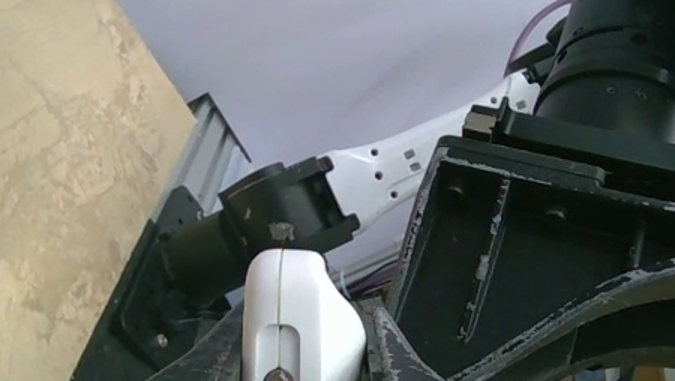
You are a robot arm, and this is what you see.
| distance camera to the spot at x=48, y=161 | 43.7 centimetres. |
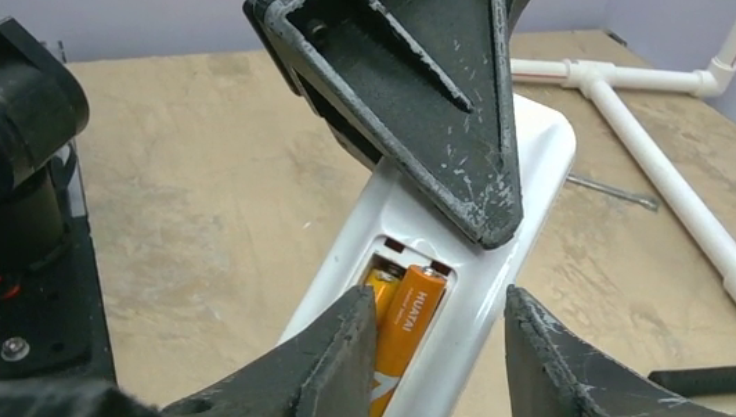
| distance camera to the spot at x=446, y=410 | 15.0 centimetres. |
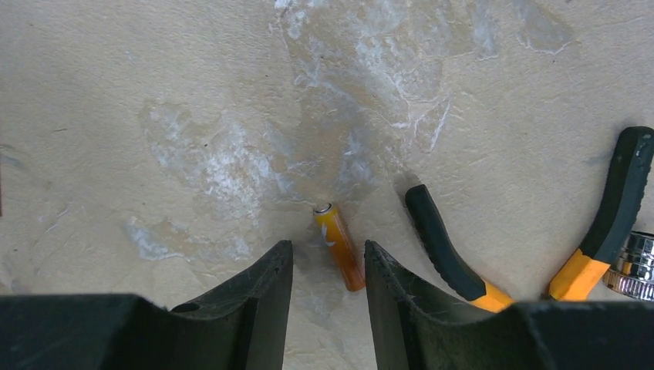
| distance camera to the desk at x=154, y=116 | 13.4 centimetres. |
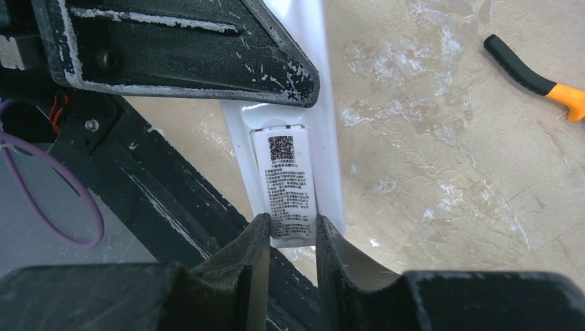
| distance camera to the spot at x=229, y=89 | 10.8 centimetres. |
